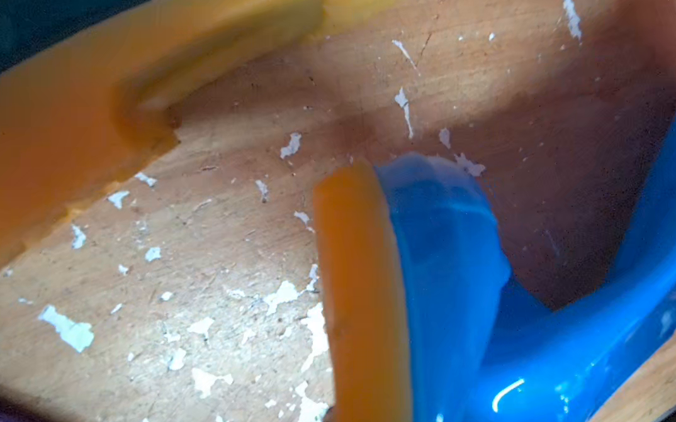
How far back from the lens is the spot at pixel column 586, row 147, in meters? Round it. It's roughly 0.22 meters from the lens.
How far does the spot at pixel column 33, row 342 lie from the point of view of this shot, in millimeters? It's 164 millimeters away.
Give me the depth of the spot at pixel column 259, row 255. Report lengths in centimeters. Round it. 18 centimeters.
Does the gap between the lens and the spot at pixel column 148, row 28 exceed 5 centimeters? Yes.
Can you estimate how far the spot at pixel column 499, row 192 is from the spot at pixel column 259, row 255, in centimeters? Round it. 12 centimeters or so.
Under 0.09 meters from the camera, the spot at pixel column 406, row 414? Yes.
